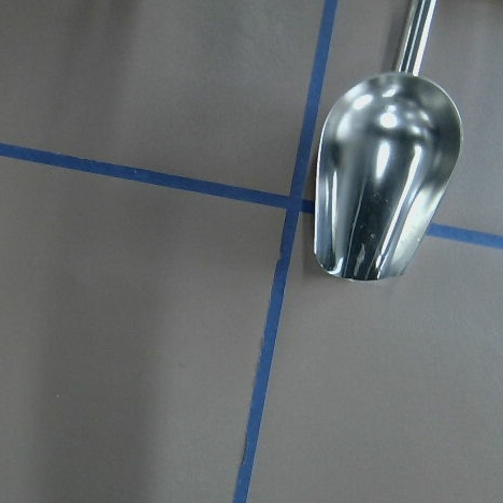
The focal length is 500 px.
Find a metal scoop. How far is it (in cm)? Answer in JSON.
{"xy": [390, 142], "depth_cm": 35.5}
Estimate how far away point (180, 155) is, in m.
0.39
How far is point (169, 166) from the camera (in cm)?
39.0
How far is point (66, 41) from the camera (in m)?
0.40
